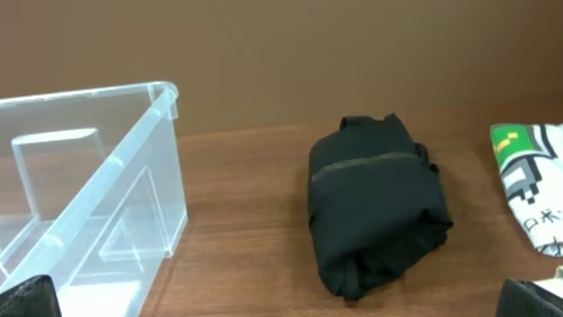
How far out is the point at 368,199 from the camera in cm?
34.3

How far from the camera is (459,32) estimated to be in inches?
22.21

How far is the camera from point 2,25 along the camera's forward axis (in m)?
0.582

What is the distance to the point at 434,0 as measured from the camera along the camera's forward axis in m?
0.544

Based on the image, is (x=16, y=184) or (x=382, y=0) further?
(x=382, y=0)

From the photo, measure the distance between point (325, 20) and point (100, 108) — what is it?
0.289 meters

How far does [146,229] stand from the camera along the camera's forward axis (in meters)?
0.365

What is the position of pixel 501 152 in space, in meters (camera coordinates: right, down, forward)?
(0.219, -0.006, 0.447)

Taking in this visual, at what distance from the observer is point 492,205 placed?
413 millimetres

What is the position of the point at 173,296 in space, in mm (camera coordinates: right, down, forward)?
(-86, 110, 370)

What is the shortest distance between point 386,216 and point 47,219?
1.188ft

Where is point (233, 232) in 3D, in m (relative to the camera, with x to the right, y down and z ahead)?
(-0.045, 0.069, 0.436)

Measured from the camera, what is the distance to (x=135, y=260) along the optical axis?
0.355 m

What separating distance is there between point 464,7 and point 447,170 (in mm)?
218

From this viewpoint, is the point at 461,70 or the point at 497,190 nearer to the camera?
the point at 497,190

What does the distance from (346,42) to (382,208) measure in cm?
30.8

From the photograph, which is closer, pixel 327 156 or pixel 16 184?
pixel 327 156

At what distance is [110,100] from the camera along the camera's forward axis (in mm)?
432

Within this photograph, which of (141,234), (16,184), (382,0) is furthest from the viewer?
(382,0)

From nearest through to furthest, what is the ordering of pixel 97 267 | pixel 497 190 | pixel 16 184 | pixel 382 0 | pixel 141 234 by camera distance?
pixel 97 267 → pixel 141 234 → pixel 497 190 → pixel 16 184 → pixel 382 0

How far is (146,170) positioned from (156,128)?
0.036 meters

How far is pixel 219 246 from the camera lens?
1.374 ft

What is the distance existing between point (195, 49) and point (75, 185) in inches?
9.02
